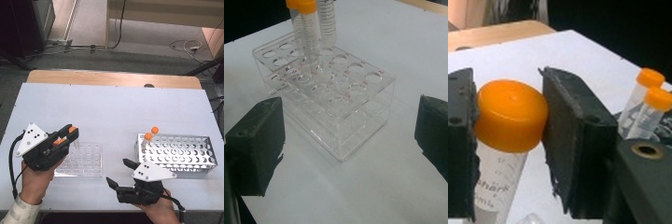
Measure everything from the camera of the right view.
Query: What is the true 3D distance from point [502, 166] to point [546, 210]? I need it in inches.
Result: 9.0
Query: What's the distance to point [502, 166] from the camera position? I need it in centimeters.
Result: 10.9
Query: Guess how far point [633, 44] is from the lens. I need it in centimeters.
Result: 135.5
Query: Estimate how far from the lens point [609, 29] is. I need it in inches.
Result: 55.7
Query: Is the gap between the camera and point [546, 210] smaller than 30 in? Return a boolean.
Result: true
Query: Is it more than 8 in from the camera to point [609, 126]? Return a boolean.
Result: false
